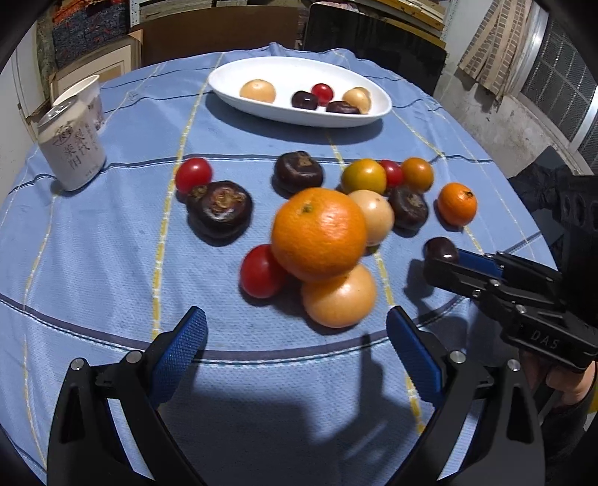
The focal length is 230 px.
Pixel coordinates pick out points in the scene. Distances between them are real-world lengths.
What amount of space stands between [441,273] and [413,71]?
1859mm

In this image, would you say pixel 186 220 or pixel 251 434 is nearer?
pixel 251 434

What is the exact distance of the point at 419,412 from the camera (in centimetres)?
10.7

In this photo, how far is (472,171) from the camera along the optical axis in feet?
0.881

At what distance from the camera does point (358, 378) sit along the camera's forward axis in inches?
4.69

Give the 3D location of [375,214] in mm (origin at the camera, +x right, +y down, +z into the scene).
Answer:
(53, -21, 144)

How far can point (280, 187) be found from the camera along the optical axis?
0.607ft

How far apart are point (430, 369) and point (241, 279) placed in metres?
0.105

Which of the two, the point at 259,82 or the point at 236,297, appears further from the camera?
the point at 259,82

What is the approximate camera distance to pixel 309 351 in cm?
12.5

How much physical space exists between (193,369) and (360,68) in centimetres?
66.9

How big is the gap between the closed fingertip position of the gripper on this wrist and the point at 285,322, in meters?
0.012

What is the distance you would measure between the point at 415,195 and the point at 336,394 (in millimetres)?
168

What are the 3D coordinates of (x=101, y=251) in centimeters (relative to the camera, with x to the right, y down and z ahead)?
(-15.0, 0.4, 13.1)

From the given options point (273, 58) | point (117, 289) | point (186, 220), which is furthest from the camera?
point (273, 58)

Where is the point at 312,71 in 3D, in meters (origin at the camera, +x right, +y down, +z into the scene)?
(0.031, -0.316, 0.328)

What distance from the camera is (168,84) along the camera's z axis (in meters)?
0.289

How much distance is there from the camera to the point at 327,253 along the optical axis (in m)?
0.094

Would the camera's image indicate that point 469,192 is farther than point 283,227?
Yes

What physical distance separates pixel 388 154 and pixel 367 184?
0.112 meters

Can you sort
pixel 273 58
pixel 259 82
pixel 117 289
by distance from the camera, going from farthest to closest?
1. pixel 273 58
2. pixel 259 82
3. pixel 117 289

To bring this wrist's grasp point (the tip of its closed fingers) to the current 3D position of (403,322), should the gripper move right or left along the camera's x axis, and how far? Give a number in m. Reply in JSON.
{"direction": "right", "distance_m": 0.049}

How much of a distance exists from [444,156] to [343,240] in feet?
0.847

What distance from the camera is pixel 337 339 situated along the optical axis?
131 millimetres

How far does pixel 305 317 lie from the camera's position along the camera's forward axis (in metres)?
0.136

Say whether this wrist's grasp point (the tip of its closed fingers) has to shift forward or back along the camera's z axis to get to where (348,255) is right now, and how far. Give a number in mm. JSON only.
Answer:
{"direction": "back", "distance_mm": 34}

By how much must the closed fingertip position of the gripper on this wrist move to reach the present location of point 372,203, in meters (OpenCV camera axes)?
(0.051, -0.063, 0.014)
